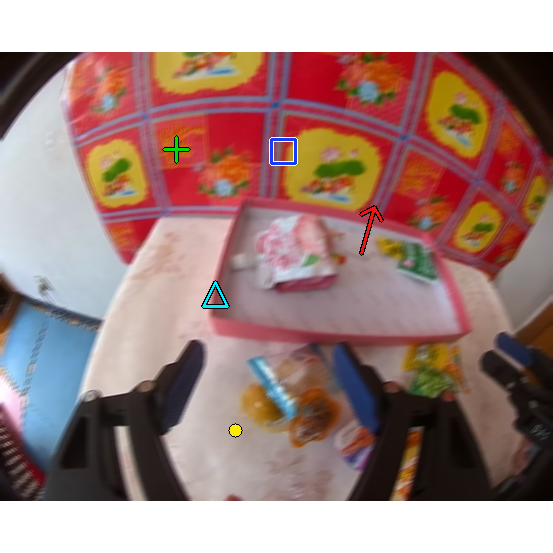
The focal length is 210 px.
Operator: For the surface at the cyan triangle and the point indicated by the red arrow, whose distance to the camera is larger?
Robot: the point indicated by the red arrow
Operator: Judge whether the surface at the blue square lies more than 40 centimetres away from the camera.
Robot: no
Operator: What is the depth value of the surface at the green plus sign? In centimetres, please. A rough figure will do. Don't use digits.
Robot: nineteen centimetres
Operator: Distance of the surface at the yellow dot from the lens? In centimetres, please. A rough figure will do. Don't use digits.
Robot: thirteen centimetres
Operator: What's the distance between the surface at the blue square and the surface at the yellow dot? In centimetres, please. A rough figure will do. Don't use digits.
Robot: twenty-seven centimetres
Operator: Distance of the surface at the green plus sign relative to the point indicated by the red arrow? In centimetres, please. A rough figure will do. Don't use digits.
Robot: twenty-six centimetres
